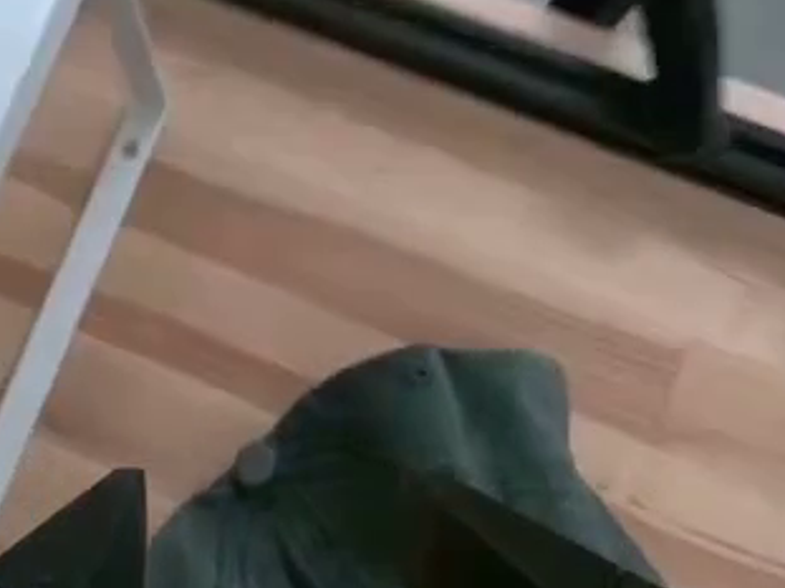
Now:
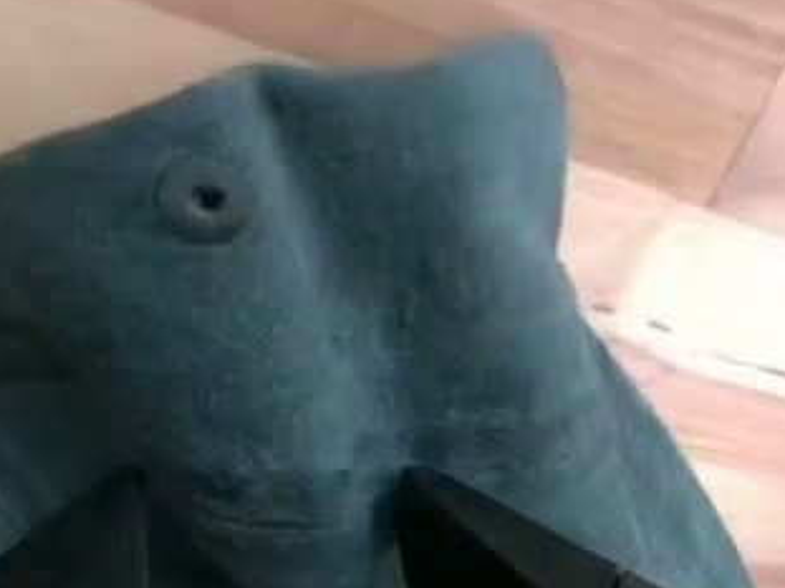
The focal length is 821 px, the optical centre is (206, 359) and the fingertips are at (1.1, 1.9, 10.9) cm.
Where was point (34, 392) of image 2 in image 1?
[335, 486]
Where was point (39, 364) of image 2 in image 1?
[342, 469]
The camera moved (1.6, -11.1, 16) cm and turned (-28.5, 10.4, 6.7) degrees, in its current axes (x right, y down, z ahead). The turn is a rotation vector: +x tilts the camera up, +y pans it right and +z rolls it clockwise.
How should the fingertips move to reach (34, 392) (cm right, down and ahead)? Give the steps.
Match in image 1: (335, 486)
Lens distortion: small
With the camera's turn undone = (335, 486) rotated by (28.5, -10.4, -6.7) degrees = (174, 58)
Shift in y = 58 - 392 = -334 px
Pixels from centre = 58 - 359 = -301 px
Depth = (focal length × move down - pixels from centre × move ahead) / shift = (821 × (-11.1) - (-301) × 16) / (-334) = (-9113.1 - (-4816)) / (-334) = -4297.1 / (-334) = 12.9 cm
Right of the camera = (x - centre x) × depth / focal length = (34 - 206) × 12.9 / 821 = -2.7 cm
Down from the camera = (y - centre y) × depth / focal length = (392 - 359) × 12.9 / 821 = 0.5 cm
From the fingertips = (right, down, depth) - fingertips = (-2.7, 0.5, 12.9) - (1.1, 1.9, 10.9) = (-3.8, -1.4, 2.0) cm
Between the fingers? no
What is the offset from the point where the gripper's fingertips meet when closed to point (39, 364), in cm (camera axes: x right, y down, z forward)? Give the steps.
Match in image 1: (342, 469)
Lens distortion: small
With the camera's turn undone = (342, 469) rotated by (28.5, -10.4, -6.7) degrees = (180, 38)
Shift in y = 38 - 364 = -326 px
Pixels from centre = 38 - 359 = -321 px
Depth = (focal length × move down - pixels from centre × move ahead) / shift = (821 × (-11.1) - (-321) × 16) / (-326) = (-9113.1 - (-5136)) / (-326) = -3977.1 / (-326) = 12.2 cm
Right of the camera = (x - centre x) × depth / focal length = (39 - 206) × 12.2 / 821 = -2.5 cm
Down from the camera = (y - centre y) × depth / focal length = (364 - 359) × 12.2 / 821 = 0.1 cm
From the fingertips = (right, down, depth) - fingertips = (-2.5, 0.1, 12.2) - (1.1, 1.9, 10.9) = (-3.6, -1.8, 1.3) cm
Between the fingers? no
